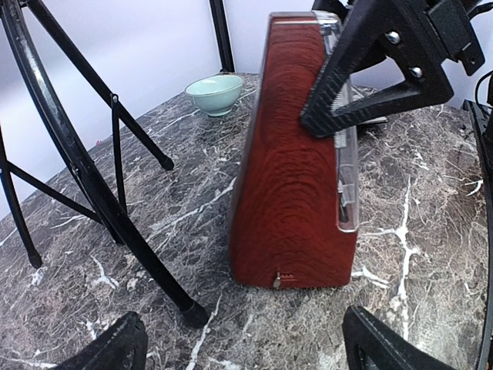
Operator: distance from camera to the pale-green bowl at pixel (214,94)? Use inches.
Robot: 18.0
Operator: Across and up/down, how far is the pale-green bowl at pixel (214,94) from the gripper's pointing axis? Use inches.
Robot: left: 2.0, then up: 2.1
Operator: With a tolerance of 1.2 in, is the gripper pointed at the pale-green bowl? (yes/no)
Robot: no
